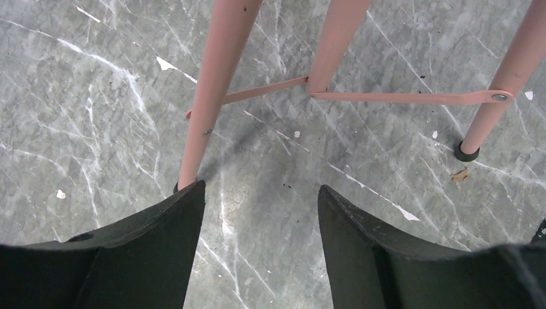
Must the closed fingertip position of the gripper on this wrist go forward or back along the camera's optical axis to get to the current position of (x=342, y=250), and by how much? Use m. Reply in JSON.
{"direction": "back", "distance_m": 0.052}

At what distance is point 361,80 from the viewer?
0.959ft

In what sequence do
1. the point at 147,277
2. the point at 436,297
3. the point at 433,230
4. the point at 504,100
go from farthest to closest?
the point at 433,230 → the point at 504,100 → the point at 147,277 → the point at 436,297

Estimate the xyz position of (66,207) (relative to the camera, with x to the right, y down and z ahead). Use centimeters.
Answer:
(-21.8, 5.4, 29.1)

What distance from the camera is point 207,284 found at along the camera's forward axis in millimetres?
281

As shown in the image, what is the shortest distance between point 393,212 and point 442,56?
173 millimetres

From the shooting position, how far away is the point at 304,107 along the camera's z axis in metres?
0.292

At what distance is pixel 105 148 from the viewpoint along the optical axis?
0.967 feet

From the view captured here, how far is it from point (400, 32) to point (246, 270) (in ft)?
0.975

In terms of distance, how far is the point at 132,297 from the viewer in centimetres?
7.4

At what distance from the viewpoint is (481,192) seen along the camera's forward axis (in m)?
0.280

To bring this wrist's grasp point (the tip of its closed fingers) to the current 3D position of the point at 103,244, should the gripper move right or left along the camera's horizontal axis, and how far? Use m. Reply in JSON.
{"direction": "left", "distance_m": 0.035}

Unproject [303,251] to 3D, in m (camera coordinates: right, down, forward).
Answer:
(0.032, 0.096, 0.281)

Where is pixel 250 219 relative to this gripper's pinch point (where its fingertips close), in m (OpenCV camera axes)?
(-0.016, 0.048, 0.135)

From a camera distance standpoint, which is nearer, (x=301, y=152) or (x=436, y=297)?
(x=436, y=297)

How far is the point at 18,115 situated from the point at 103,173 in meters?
0.116

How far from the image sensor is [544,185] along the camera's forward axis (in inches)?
10.96

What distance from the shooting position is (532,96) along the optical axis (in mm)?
286

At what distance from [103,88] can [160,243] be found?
275mm

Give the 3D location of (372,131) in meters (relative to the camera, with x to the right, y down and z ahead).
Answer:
(0.104, -0.026, 0.288)

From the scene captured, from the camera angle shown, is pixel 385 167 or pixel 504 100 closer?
pixel 504 100

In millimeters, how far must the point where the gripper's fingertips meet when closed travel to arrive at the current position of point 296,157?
143

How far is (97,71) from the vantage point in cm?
30.2

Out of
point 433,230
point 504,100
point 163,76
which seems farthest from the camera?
point 163,76

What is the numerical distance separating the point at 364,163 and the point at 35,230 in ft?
1.152

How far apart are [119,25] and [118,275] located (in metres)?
0.323
